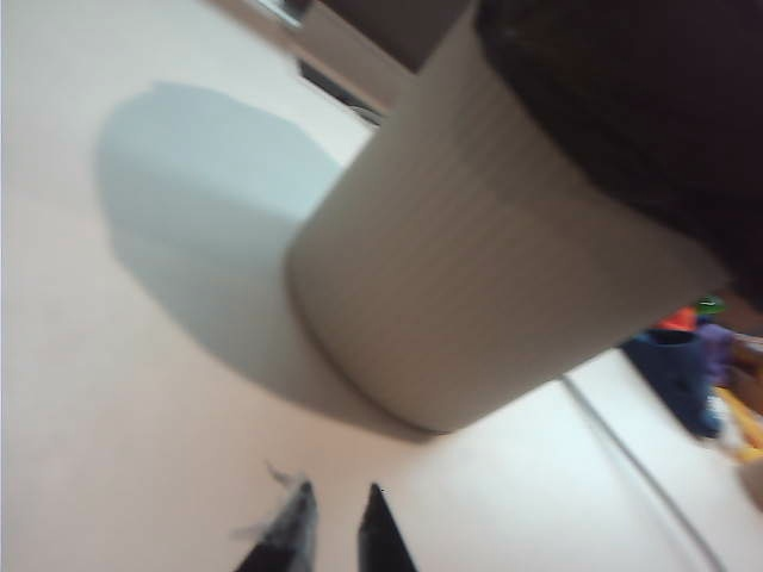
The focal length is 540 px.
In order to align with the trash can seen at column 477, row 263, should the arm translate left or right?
right

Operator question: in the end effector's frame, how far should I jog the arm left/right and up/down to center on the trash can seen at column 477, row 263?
right by 0.049 meters / down by 0.036 meters

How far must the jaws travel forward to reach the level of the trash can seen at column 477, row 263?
0.168 meters

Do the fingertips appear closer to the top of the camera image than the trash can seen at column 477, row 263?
no

